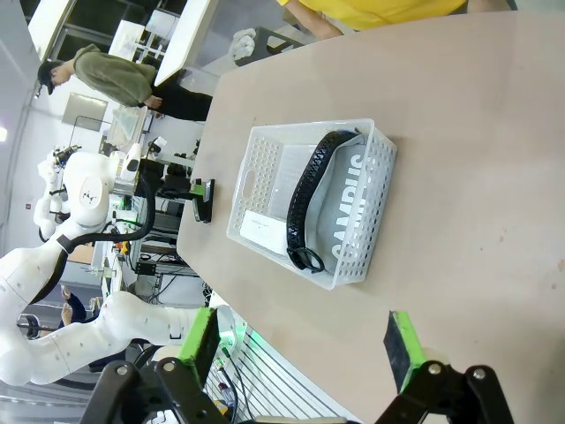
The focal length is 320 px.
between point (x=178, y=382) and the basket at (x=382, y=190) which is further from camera basket at (x=382, y=190)
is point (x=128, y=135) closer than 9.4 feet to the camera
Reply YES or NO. YES
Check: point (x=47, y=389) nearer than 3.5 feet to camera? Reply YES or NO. NO
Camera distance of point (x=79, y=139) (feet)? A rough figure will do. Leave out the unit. 16
